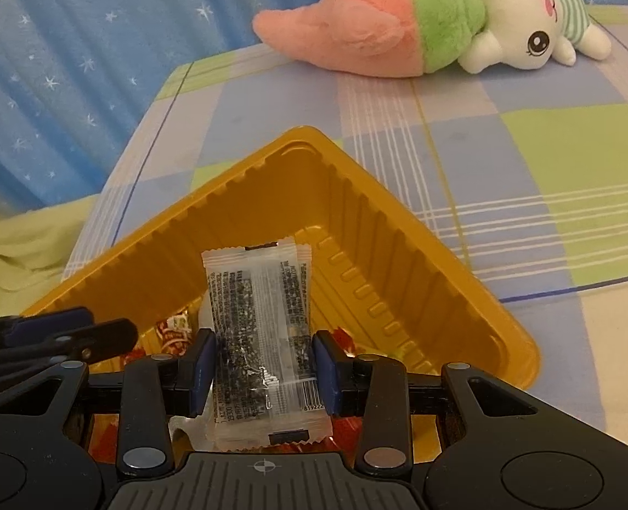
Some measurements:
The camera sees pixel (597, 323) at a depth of 21.0 cm.
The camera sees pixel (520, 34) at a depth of 31.0 cm.
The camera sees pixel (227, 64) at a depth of 52.5 cm.
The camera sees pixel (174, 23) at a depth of 55.0 cm.
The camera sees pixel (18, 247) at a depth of 83.2 cm.
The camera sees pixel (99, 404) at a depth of 7.9 cm.
